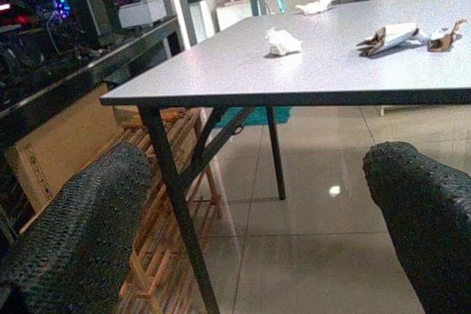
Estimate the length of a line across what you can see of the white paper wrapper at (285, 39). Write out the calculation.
True span ≈ 4.9 cm
Endpoints: (269, 43), (295, 37)
Apparent span = √((295 − 269)² + (43 − 37)²) = 27 px
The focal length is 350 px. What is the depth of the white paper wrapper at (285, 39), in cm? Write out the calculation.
Depth = focal length × true span / apparent span = 350 × 4.9 / 27 = 63.5 cm
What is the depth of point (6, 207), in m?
0.728
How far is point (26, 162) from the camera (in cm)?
79.3
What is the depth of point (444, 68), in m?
0.436
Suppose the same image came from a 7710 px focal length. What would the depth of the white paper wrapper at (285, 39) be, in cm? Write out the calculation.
Depth = focal length × true span / apparent span = 7710 × 4.9 / 27 = 1399.2 cm
